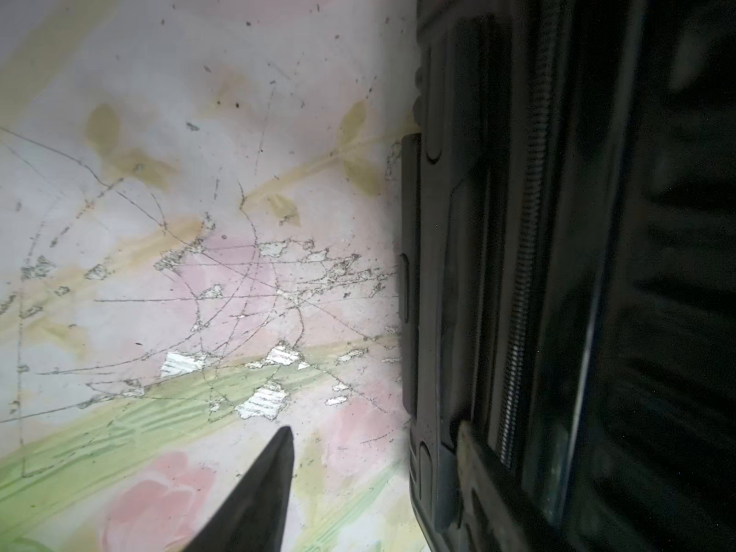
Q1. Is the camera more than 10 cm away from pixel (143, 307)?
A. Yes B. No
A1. A.

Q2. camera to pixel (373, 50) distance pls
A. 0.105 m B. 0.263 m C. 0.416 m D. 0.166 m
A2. D.

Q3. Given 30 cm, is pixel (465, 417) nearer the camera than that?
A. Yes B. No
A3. A.

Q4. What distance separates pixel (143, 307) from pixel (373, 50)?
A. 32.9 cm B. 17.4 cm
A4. B.

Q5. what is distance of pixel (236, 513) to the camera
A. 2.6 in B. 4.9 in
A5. A.

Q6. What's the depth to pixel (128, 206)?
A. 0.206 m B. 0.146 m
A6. B.

